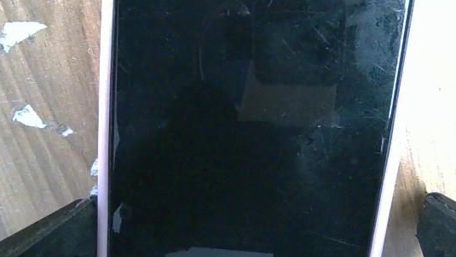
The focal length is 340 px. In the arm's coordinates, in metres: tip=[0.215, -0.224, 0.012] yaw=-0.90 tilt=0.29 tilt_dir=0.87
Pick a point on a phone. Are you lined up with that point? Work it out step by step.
Phone: at (257, 6)
Going straight down, the gripper lands at: (257, 217)
Error right in the image ~ 0.001 m
Error up in the image ~ 0.058 m
Image right, in the arm's axes = (cos(yaw), sin(yaw)) = (cos(-0.90), sin(-0.90)) = (0.622, -0.783)
Image up, in the arm's axes = (-sin(yaw), cos(yaw)) = (0.783, 0.622)
Move = error right * image right + error up * image up = 0.001 * (0.622, -0.783) + 0.058 * (0.783, 0.622) = (0.046, 0.035) m
Target = tip + move = (0.215, -0.224) + (0.046, 0.035) = (0.261, -0.189) m
Length of the move = sqrt(0.046**2 + 0.035**2) = 0.058 m
Lined up (within 0.02 m)? 0.058 >= 0.02, so no
